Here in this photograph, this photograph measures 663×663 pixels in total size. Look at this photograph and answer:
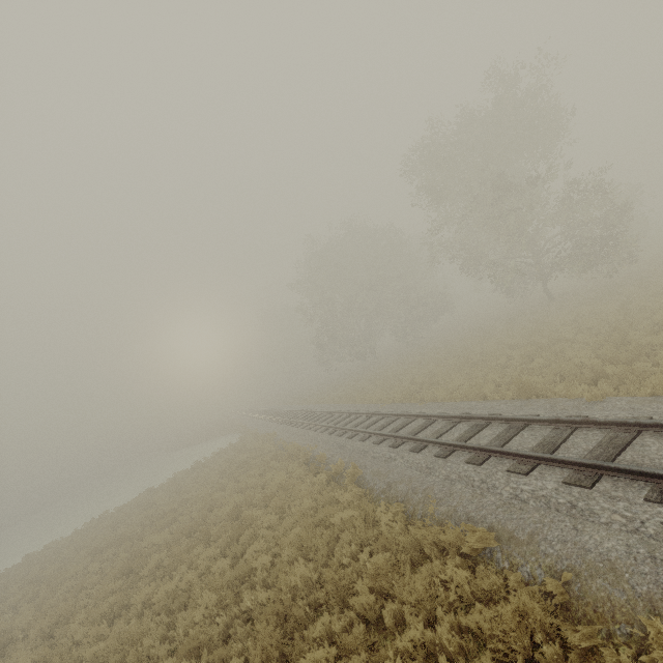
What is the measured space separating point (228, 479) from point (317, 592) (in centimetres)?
1365

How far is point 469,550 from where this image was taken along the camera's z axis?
5953 millimetres

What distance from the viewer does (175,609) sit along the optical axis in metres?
8.61

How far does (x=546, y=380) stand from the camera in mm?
11836

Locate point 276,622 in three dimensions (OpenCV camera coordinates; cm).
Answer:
(-107, 559, 638)

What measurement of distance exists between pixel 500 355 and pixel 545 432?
1048 cm

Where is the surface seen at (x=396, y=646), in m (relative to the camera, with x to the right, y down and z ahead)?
(1.01, 4.94, 5.20)

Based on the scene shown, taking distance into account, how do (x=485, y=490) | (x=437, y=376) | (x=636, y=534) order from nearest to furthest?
(x=636, y=534), (x=485, y=490), (x=437, y=376)

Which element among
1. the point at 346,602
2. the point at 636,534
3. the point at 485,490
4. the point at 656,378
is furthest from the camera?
the point at 656,378

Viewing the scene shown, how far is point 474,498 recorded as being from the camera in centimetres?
706

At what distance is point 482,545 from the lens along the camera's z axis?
18.8 ft

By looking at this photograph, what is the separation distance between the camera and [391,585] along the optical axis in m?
5.92

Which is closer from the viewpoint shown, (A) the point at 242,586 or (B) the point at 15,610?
(A) the point at 242,586

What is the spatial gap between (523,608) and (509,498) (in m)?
2.49

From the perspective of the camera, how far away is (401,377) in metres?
23.9

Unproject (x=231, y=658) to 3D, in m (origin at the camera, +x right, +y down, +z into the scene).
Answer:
(-1.92, 6.26, 6.35)

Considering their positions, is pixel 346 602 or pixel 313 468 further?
pixel 313 468

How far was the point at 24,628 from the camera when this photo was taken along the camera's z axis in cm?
1151

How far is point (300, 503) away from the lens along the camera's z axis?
38.3 feet

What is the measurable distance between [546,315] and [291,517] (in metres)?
21.1

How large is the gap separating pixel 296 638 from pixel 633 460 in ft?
21.9

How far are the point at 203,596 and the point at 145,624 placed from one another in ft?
6.20
